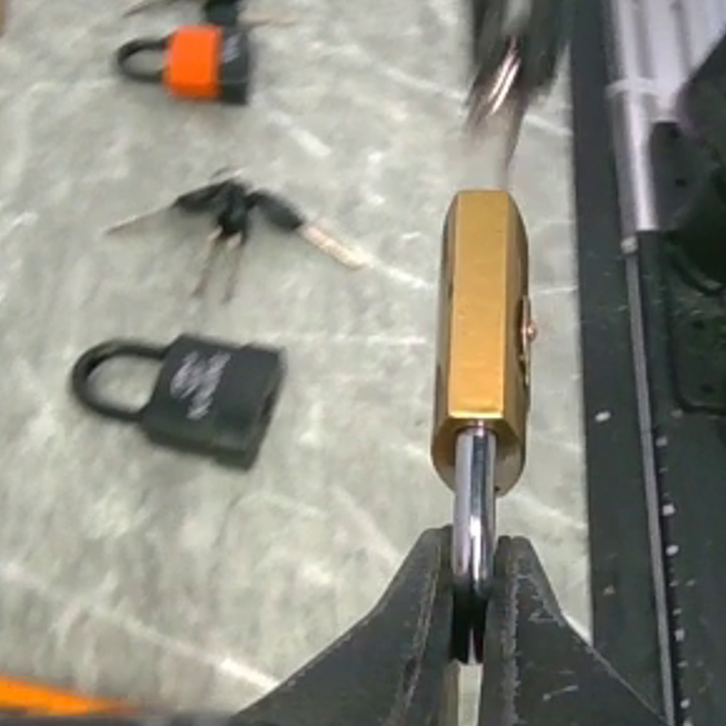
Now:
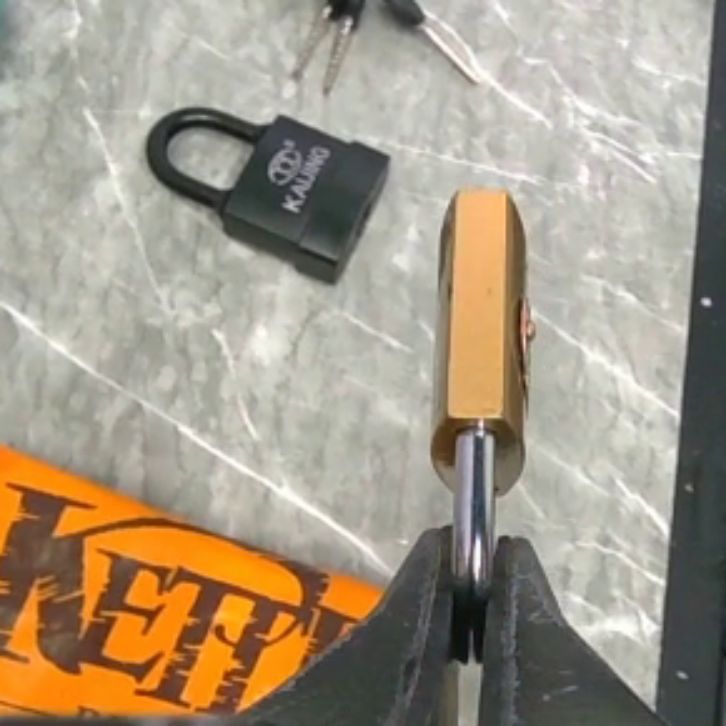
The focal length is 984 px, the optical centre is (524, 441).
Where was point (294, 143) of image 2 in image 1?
[195, 356]
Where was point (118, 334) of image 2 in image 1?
[64, 550]
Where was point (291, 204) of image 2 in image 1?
[194, 412]
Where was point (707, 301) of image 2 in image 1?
[603, 416]
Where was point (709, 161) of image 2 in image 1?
[587, 288]
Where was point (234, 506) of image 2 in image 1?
[182, 687]
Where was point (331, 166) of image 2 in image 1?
[231, 369]
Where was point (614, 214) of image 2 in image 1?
hidden
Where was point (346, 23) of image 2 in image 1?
[236, 239]
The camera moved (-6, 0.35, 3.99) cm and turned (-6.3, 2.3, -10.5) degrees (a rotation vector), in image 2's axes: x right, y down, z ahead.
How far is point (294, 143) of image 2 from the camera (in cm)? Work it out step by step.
Same point in image 1: (195, 356)
Lens distortion: small
With the camera's turn undone = (195, 356) rotated by (6.3, -2.3, 10.5) degrees = (176, 179)
Disparity in x = 176 - 294 = -118 px
Pixels from centre = 176 - 524 = -348 px
Depth = (focal length * move right - pixels from centre * move ahead) / disparity = (984 * (-6) - (-348) * 3.99) / (-118) = (-5904 - (-1388.52)) / (-118) = -4515.48 / (-118) = 38.3 cm
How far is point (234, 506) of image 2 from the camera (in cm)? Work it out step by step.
Same point in image 1: (182, 687)
Lens distortion: small
With the camera's turn undone = (182, 687) rotated by (6.3, -2.3, 10.5) degrees = (114, 509)
Disparity in x = 114 - 234 = -120 px
Pixels from centre = 114 - 524 = -410 px
Depth = (focal length * move right - pixels from centre * move ahead) / disparity = (984 * (-6) - (-410) * 3.99) / (-120) = (-5904 - (-1635.9)) / (-120) = -4268.1 / (-120) = 35.6 cm
